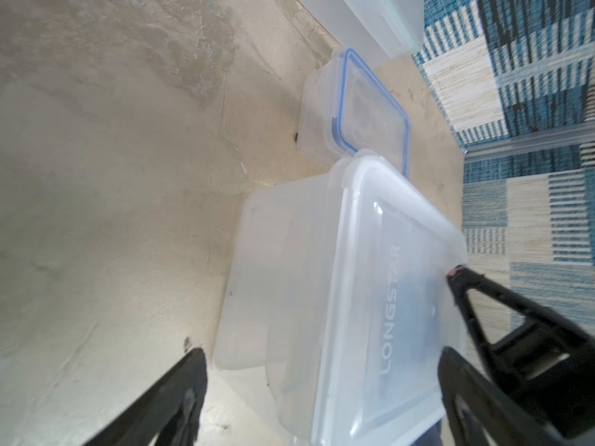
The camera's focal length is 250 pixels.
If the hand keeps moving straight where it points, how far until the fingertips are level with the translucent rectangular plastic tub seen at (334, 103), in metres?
About 0.151 metres.
